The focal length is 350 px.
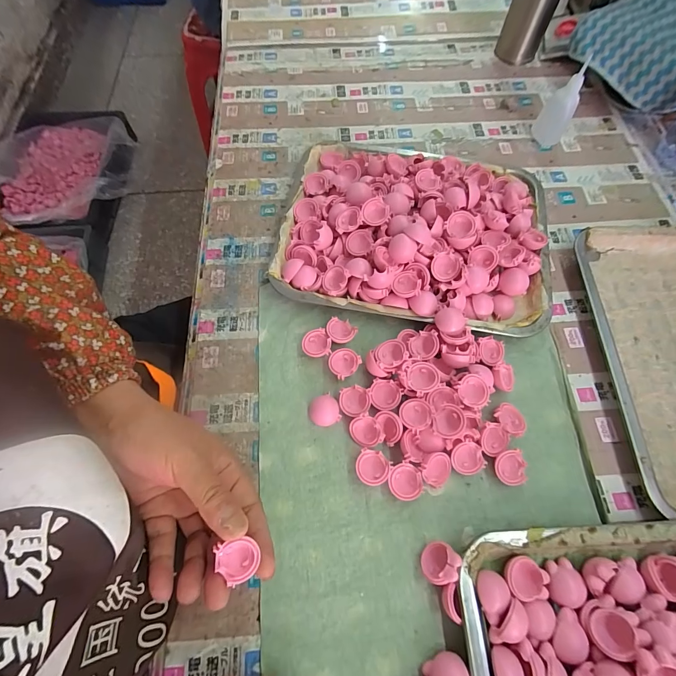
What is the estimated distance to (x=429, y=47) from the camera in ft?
1.96

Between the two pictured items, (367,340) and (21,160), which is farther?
(21,160)

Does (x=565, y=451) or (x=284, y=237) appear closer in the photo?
(x=565, y=451)

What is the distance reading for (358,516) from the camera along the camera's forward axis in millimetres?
305

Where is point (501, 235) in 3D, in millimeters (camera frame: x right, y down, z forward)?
(179, -112, 387)

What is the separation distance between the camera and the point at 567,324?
1.257 ft

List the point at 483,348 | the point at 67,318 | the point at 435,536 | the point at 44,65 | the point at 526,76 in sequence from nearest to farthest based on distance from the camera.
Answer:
the point at 67,318, the point at 435,536, the point at 483,348, the point at 526,76, the point at 44,65

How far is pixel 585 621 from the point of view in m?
0.26

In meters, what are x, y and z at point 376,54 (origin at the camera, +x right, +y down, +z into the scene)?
(0.063, -0.468, 0.584)

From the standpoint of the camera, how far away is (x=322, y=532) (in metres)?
0.30

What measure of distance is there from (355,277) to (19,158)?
1.80 m

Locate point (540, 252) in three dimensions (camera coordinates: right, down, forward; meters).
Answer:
(0.225, -0.095, 0.393)

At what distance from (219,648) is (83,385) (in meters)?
0.22

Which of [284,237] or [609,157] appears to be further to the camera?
[609,157]

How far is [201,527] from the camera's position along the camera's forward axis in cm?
27.9

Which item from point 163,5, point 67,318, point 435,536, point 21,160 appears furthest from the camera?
point 163,5

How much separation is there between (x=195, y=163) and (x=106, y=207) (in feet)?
1.38

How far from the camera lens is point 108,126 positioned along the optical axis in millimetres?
1474

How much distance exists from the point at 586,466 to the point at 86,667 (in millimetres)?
408

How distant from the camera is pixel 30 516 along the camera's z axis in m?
0.19

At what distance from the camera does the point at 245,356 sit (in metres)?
0.36

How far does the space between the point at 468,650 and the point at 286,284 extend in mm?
342

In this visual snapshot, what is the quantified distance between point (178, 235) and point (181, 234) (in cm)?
1.5
